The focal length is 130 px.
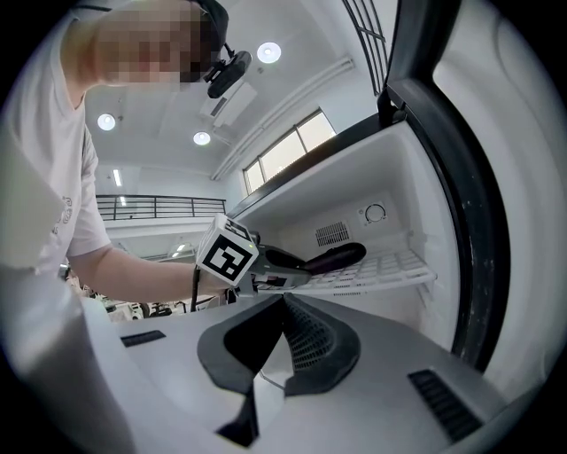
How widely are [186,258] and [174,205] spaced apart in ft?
8.729

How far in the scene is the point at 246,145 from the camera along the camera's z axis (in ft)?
12.645

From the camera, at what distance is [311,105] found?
2.956 metres

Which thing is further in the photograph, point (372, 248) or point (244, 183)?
point (244, 183)

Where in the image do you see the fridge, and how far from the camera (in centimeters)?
[354,191], 23.3 centimeters

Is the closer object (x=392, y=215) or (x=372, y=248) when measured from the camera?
(x=392, y=215)

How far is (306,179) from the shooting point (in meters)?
0.157

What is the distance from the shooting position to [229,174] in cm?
491.8

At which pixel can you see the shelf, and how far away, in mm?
[394, 266], 175 mm

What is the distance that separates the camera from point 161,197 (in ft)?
10.546

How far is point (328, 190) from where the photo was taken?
8.14 inches

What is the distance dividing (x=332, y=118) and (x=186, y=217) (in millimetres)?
5015

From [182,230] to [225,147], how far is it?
324.1 cm

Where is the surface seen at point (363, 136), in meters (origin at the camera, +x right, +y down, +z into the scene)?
(0.080, -0.090, 0.107)

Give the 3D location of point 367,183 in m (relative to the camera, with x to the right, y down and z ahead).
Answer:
(0.145, -0.075, 0.206)

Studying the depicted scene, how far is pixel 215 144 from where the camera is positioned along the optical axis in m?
3.966

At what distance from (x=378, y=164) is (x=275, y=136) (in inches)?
182.18

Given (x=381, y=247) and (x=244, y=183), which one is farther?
(x=244, y=183)

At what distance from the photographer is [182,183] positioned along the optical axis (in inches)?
150.49
